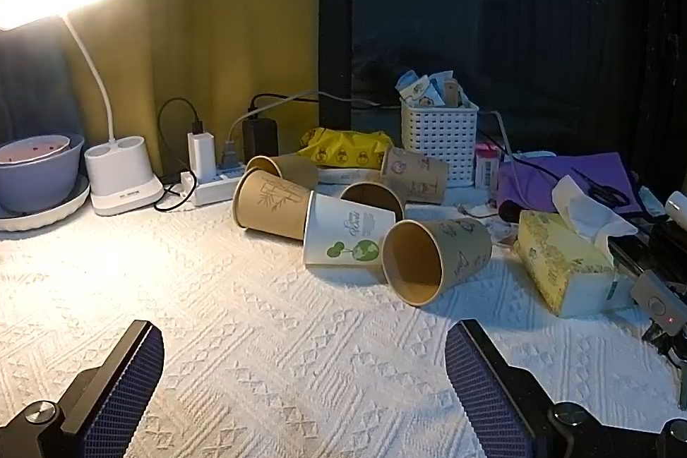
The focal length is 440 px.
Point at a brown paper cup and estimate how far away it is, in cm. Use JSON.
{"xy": [414, 268], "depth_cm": 38.2}
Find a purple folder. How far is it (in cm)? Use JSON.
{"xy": [606, 169], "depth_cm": 51.0}
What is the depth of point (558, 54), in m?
0.850
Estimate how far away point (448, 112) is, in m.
0.550
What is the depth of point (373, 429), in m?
0.246
